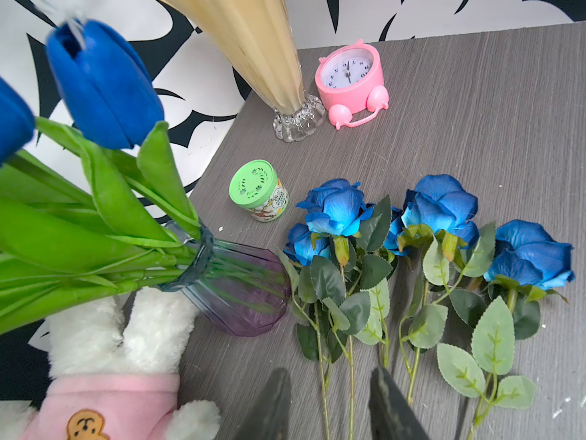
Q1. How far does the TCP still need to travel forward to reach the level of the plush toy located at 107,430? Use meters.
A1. 0.081m.

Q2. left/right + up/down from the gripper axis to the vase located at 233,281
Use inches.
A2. Left by 3.2in and down by 2.3in.

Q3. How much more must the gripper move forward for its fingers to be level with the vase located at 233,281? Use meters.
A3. 0.134m.

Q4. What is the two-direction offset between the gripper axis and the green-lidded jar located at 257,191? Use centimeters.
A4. Left by 8.8cm and down by 2.7cm.

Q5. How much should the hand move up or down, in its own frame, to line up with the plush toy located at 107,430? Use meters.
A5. Down by 0.176m.

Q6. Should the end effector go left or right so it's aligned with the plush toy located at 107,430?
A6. Left.

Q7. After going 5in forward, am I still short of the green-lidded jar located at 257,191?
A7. Yep.

